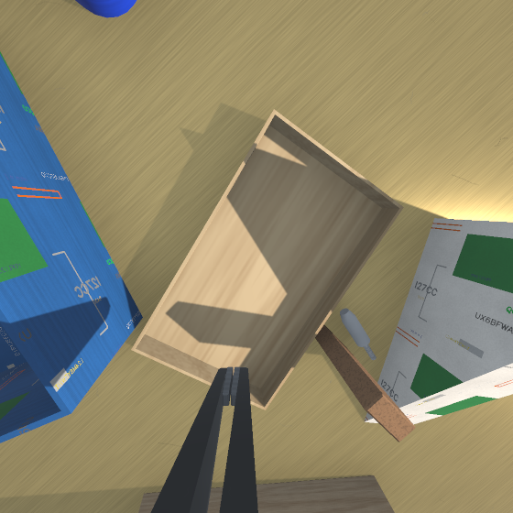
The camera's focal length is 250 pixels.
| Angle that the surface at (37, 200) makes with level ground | 90 degrees |
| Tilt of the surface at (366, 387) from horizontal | 90 degrees |
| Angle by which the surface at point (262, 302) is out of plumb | 90 degrees |
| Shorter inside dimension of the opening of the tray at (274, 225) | 93mm |
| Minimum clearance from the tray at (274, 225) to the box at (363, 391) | 8mm |
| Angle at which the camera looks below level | 77 degrees |
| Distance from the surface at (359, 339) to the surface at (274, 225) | 103mm |
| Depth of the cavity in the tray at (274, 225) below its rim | 18mm |
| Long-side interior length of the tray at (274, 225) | 157mm |
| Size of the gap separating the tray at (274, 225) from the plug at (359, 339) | 15mm |
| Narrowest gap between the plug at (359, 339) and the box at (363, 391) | 7mm |
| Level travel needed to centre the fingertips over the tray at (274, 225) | 35mm |
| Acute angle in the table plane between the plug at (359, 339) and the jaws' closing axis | 57 degrees |
